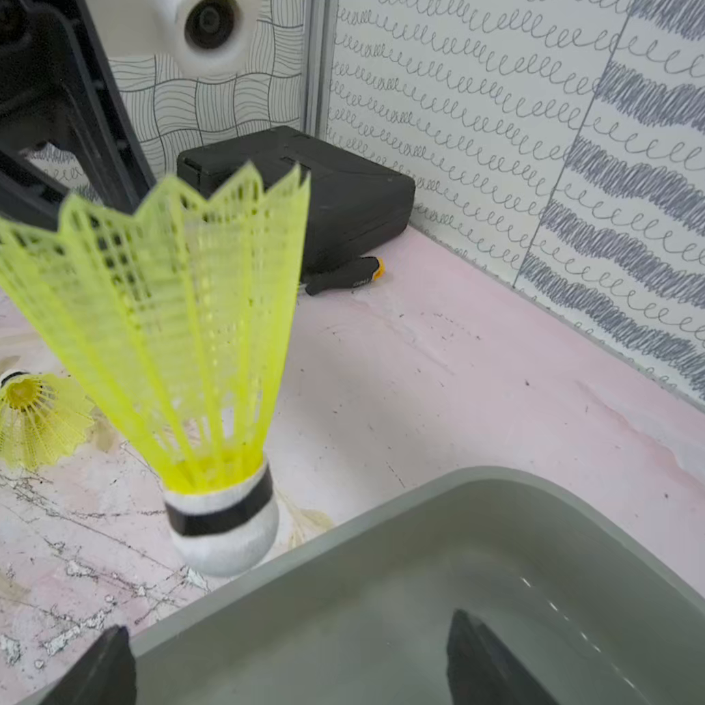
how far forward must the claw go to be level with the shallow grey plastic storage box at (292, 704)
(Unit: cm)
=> Along the gripper's pointing direction, the shallow grey plastic storage box at (292, 704) lies ahead of the fingertips by 7.3 cm.
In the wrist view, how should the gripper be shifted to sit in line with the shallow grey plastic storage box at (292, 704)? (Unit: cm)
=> In the plane perpendicular to the gripper's axis, the tool must move to align with the shallow grey plastic storage box at (292, 704) by 0.1 cm right and 14.1 cm down.
